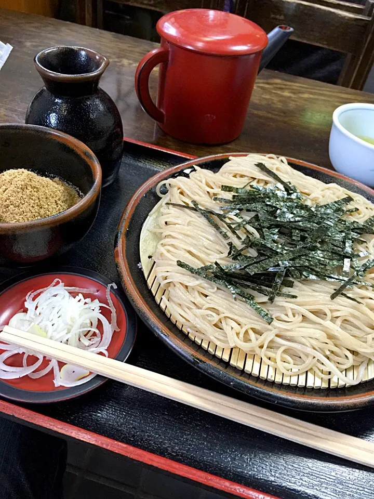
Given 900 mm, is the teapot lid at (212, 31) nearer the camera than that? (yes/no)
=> yes
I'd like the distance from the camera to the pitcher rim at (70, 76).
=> The pitcher rim at (70, 76) lies at roughly 46.3 cm from the camera.
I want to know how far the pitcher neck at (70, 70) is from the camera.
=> The z-distance from the camera to the pitcher neck at (70, 70) is 50.1 cm.
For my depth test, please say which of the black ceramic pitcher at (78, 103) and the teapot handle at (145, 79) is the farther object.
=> Of the two, the black ceramic pitcher at (78, 103) and the teapot handle at (145, 79), the farther is the teapot handle.
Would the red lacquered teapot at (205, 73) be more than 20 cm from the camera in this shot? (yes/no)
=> yes
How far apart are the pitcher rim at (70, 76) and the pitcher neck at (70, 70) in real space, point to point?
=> From the pitcher rim at (70, 76) to the pitcher neck at (70, 70) it is 4.3 cm.
